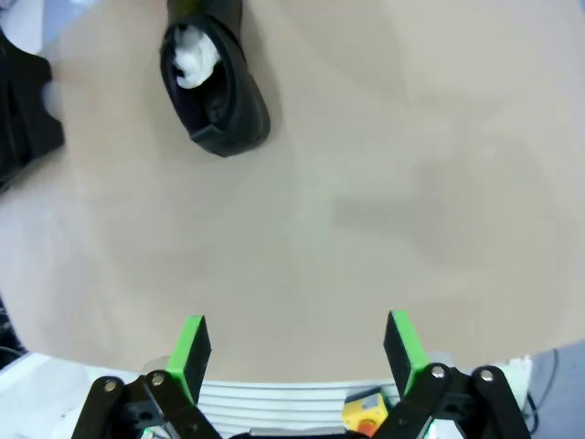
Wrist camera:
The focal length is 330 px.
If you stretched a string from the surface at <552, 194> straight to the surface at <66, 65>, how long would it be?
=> approx 67.3cm
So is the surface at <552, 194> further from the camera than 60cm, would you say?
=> no
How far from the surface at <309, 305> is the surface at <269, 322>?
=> About 5.7cm apart.
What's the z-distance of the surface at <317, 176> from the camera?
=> I'd say 33.7cm.
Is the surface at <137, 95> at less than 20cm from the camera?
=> no
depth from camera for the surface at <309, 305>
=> 37.4cm.
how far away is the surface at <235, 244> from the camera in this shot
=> Maybe 38.0cm.
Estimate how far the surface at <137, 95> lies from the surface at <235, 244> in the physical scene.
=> I'd say 22.8cm.
